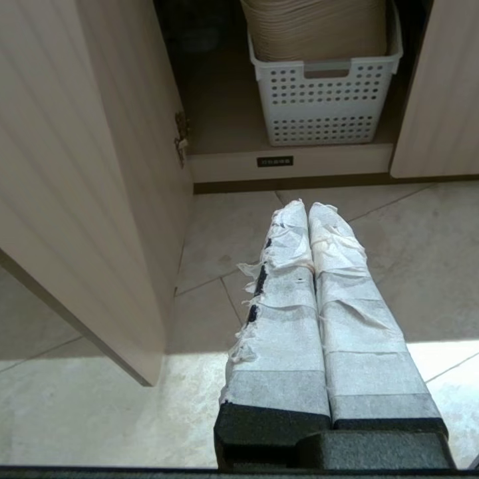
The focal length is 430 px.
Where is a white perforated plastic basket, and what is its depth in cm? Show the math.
Location: (321, 95)
Endpoints: (261, 98), (396, 67)
Size in the image = √((396 - 261)² + (98 - 67)²) = 139 px
Physical size ≈ 24.4 cm
Depth = focal length × physical size / size in the image = 430 × 24.4 / 139 = 75.5 cm
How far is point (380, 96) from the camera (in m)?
0.79
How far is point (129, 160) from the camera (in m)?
0.56
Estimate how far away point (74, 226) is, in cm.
42.6
